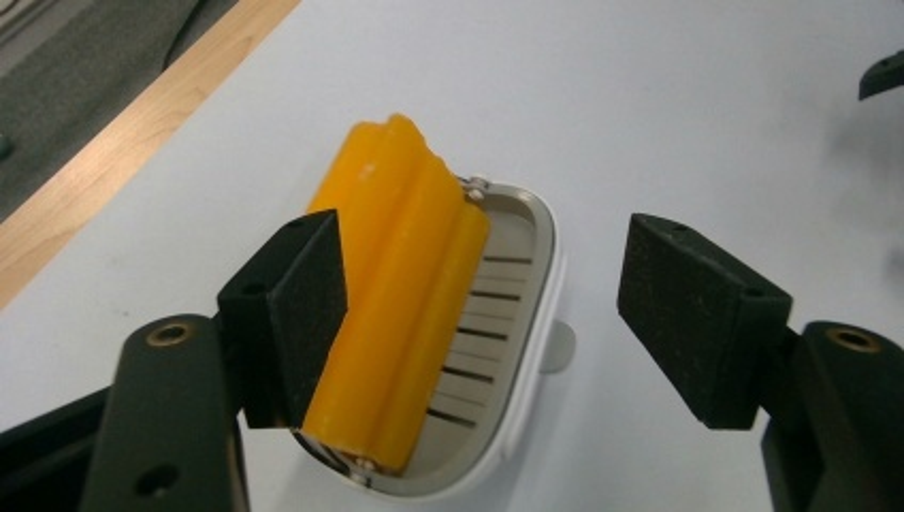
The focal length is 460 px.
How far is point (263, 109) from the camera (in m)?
0.282
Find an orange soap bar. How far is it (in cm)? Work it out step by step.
Location: (412, 229)
Edges: (322, 443), (425, 144)
Apparent span = √((425 − 322)² + (443 − 144)²) = 316 px
Actual span ≈ 11.1 cm
Distance from the camera = focal length × actual span ÷ apparent span = 460 × 11.1 ÷ 316 = 16.2 cm
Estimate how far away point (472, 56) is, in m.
0.300
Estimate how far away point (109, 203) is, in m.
0.253
